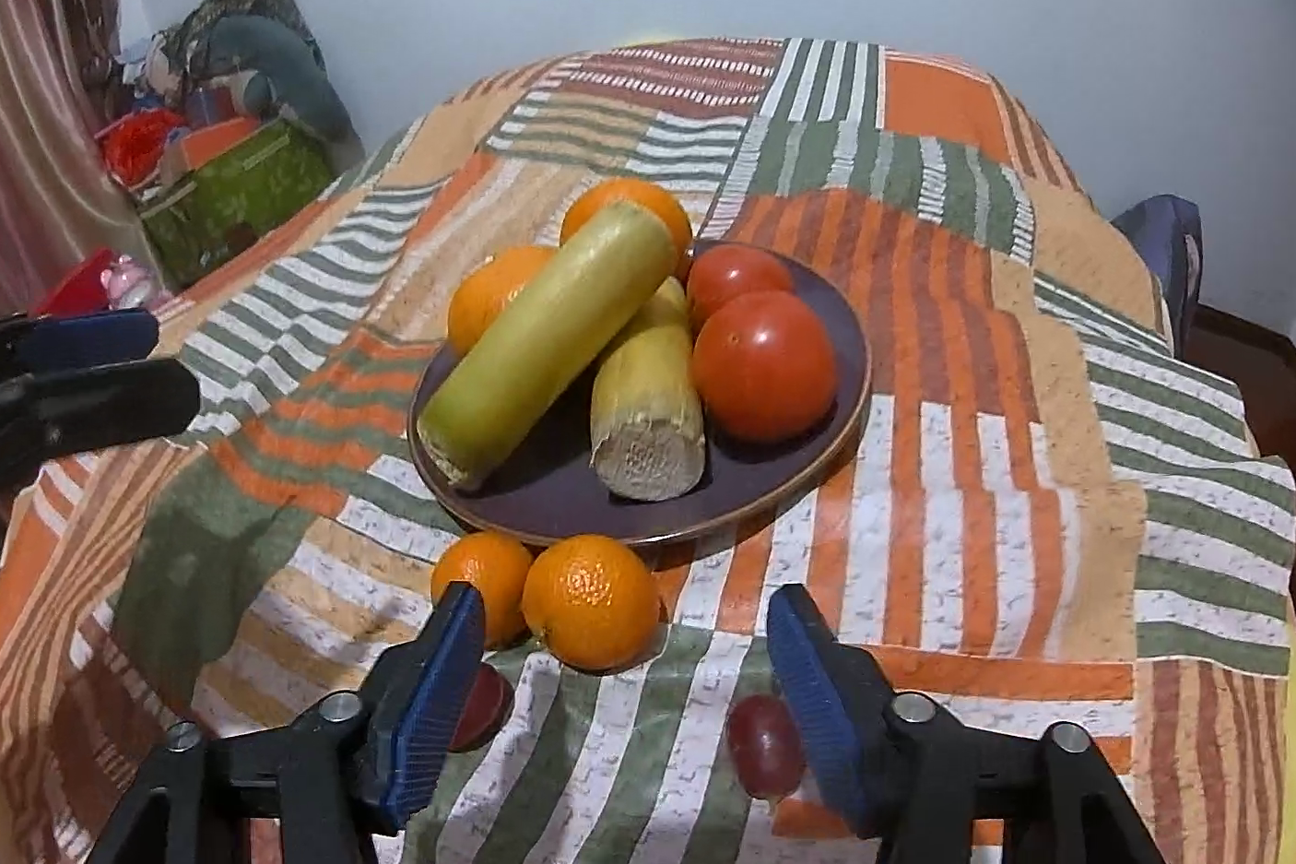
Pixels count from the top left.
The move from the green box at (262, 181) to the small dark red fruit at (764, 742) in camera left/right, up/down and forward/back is 97.6 cm to the right, 79.2 cm down and 102.0 cm back.
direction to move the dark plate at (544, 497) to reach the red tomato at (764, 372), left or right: right
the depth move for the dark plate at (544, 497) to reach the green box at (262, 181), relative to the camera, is farther
